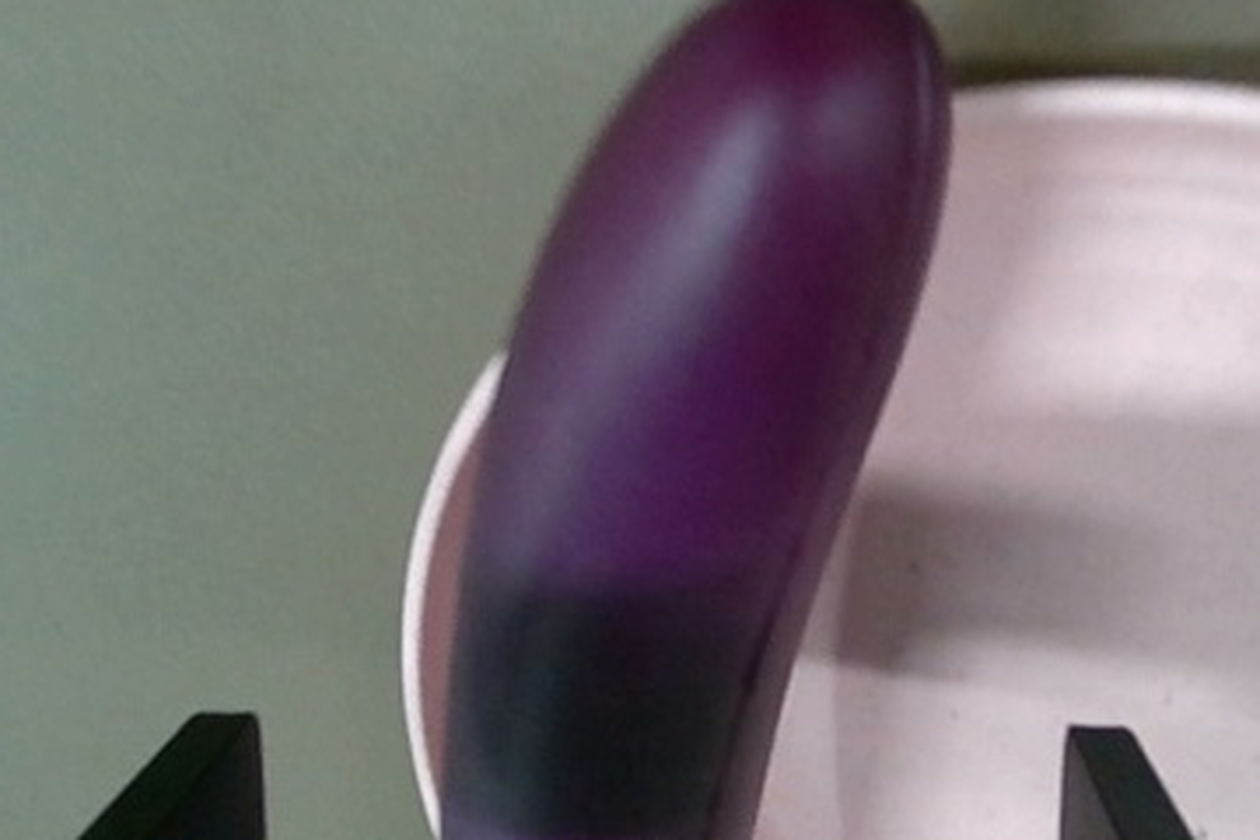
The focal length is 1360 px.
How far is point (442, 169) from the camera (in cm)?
19.7
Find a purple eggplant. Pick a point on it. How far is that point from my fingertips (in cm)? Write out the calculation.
Where the fingertips would meet: pixel (664, 804), depth: about 16.4 cm
Purple eggplant: pixel (705, 383), depth: about 11.6 cm
Forward = object depth - fingertip depth = 11.6 - 16.4 = -4.8 cm
Right of the fingertips: about 0.7 cm
Down from the fingertips: about -5.4 cm
Straight-line distance = sqrt(forward^2 + right^2 + down^2) = sqrt((-4.8)^2 + 0.7^2 + (-5.4)^2) = 7.3 cm
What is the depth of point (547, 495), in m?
0.125
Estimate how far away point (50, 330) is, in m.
0.234
